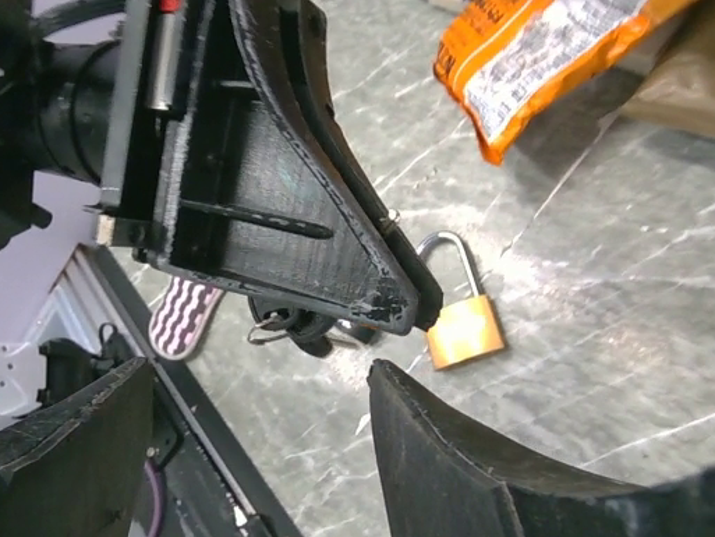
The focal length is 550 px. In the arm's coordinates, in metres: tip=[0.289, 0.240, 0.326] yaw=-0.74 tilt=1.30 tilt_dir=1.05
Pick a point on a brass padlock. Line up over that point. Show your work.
Brass padlock: pixel (467, 332)
Spot straight below the gripper: (553, 451)
Offset right in the image ≈ -0.043 m
Offset up in the image ≈ 0.089 m
Image right, in the arm's axes = (cos(yaw), sin(yaw)) = (cos(-0.74), sin(-0.74)) = (0.738, -0.674)
Image up, in the arm's axes = (-sin(yaw), cos(yaw)) = (0.674, 0.738)
Move = offset right × image right + offset up × image up = -0.043 × (0.738, -0.674) + 0.089 × (0.674, 0.738) = (0.028, 0.095) m
Goal = tip + move = (0.289, 0.240) + (0.028, 0.095) = (0.317, 0.335) m
Distance to move = √(0.028² + 0.095²) = 0.099 m
Lined up already (within 0.02 m)? 0.099 ≥ 0.02, so no
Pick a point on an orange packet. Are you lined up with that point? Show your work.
Orange packet: pixel (541, 31)
Spot straight below the gripper: (553, 451)
Offset right in the image ≈ 0.054 m (measured parallel to the ground, though from here the point appears left of the landing spot)
Offset up in the image ≈ 0.285 m
Image right, in the arm's axes = (cos(yaw), sin(yaw)) = (cos(-0.74), sin(-0.74)) = (0.738, -0.674)
Image up, in the arm's axes = (-sin(yaw), cos(yaw)) = (0.674, 0.738)
Move = offset right × image right + offset up × image up = 0.054 × (0.738, -0.674) + 0.285 × (0.674, 0.738) = (0.232, 0.174) m
Goal = tip + move = (0.289, 0.240) + (0.232, 0.174) = (0.521, 0.414) m
Distance to move = √(0.232² + 0.174²) = 0.290 m
Lined up (within 0.02 m)? 0.290 ≥ 0.02, so no
